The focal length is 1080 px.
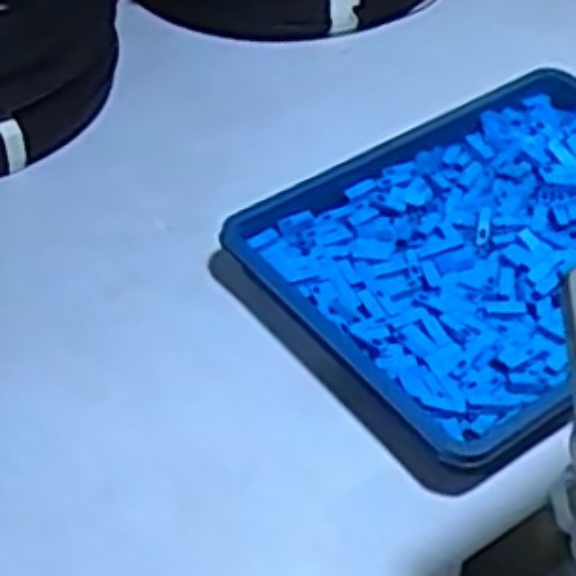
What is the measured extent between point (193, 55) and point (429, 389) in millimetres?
394

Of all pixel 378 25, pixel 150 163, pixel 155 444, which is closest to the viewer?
pixel 155 444

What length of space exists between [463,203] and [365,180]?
0.07m

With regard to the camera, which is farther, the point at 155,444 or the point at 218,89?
the point at 218,89

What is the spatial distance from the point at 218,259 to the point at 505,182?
20.7 cm

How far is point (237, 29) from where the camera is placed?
914 mm

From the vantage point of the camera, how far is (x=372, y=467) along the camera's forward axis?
61.8 cm

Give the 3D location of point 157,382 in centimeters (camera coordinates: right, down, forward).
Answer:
(-8.1, 5.8, 66.1)

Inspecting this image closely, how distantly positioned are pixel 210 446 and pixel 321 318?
0.11 meters

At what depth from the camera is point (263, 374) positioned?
2.169ft

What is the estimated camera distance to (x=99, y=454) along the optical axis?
0.62 metres

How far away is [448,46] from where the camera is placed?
37.22 inches

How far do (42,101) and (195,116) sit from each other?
0.453ft

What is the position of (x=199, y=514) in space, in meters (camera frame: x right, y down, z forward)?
(-0.049, 0.126, 0.595)

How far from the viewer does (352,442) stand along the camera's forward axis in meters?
0.63

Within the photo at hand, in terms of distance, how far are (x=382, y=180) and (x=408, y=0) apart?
0.820 feet

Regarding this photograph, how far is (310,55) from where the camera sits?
928 mm

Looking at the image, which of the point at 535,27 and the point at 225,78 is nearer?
the point at 225,78

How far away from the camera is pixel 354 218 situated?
2.441 feet

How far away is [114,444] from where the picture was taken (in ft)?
2.05

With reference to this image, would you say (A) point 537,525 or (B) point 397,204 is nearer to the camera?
(A) point 537,525

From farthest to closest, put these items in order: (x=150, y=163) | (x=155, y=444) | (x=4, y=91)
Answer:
1. (x=150, y=163)
2. (x=4, y=91)
3. (x=155, y=444)

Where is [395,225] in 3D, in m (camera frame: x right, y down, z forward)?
(0.073, -0.042, 0.743)
